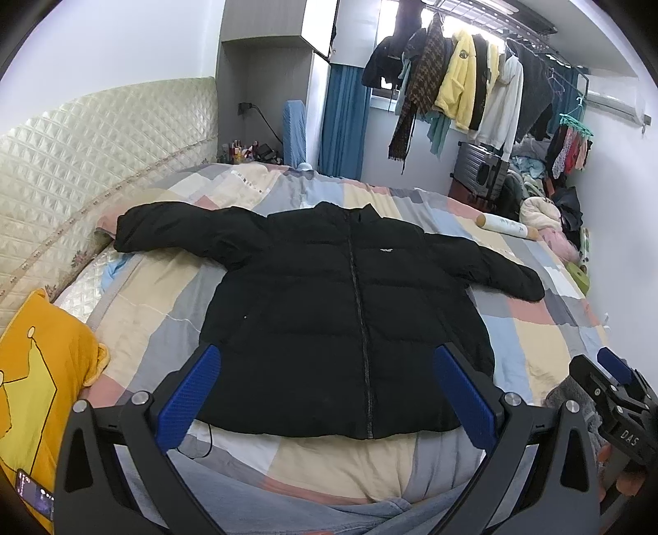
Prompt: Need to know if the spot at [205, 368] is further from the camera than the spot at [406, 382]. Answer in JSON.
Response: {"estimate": false}

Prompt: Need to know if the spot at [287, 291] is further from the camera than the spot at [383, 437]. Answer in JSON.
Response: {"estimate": true}

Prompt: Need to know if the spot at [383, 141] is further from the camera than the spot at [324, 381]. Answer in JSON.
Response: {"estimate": true}

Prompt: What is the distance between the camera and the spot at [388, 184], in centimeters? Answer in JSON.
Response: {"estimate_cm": 244.8}

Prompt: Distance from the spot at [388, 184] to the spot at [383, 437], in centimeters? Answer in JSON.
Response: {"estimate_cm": 250.0}

